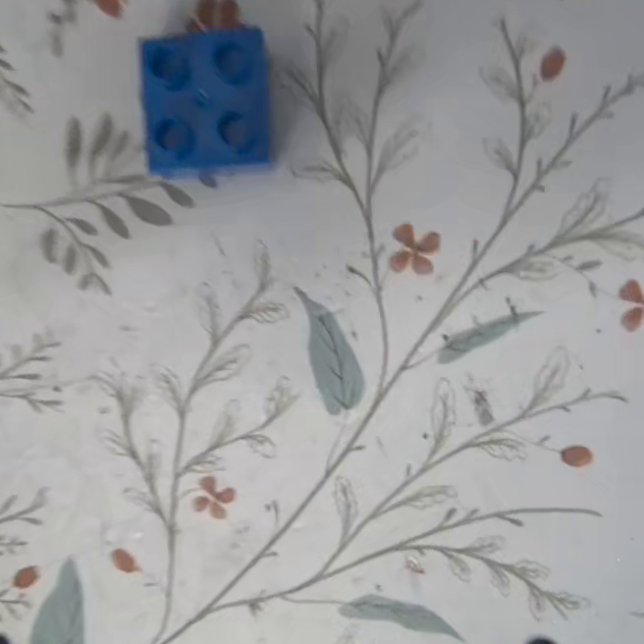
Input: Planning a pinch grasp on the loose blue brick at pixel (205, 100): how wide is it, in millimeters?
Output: 31
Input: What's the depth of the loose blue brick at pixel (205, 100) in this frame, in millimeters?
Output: 165
